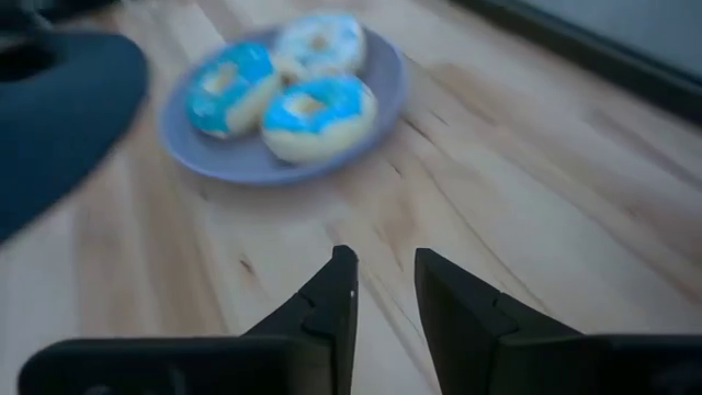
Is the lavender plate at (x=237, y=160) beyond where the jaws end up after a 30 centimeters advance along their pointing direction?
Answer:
No
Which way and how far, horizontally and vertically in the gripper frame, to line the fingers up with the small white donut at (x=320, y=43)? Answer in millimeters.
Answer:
The sideways and vertical offset from the gripper's axis to the small white donut at (x=320, y=43) is 37 millimeters to the left and 75 millimeters up.
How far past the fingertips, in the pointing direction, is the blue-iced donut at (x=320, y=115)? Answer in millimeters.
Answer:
137 millimeters forward.
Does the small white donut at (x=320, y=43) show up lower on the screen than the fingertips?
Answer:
No.
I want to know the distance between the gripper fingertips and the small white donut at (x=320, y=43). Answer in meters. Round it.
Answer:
It's 0.24 meters.
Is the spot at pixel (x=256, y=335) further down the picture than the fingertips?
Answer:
Yes.
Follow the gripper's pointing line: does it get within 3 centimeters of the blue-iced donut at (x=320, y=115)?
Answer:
No
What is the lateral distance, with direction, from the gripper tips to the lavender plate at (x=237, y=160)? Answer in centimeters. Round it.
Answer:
Roughly 10 centimeters to the left for the lavender plate at (x=237, y=160).
